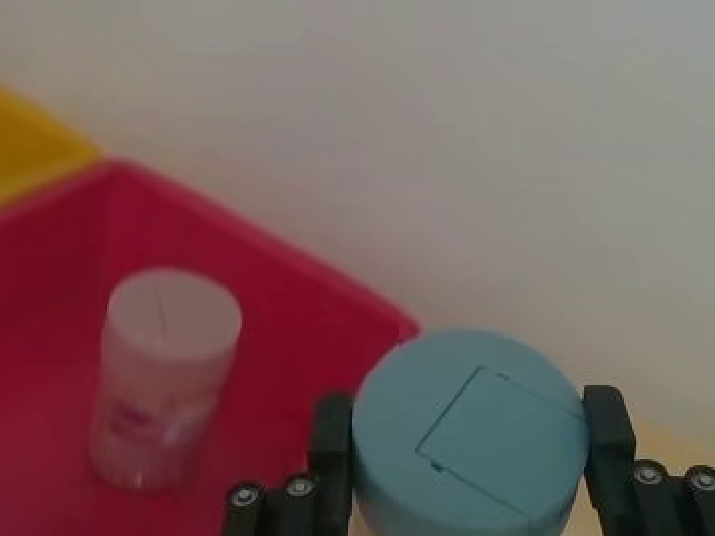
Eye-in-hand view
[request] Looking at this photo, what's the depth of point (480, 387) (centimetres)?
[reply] 16.2 centimetres
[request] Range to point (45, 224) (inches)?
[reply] 17.0 inches
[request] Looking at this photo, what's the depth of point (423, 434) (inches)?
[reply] 6.2 inches
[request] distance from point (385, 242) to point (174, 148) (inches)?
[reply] 6.0 inches
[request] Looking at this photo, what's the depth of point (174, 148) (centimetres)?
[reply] 52.0 centimetres
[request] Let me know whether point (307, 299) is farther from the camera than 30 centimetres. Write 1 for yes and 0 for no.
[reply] 1
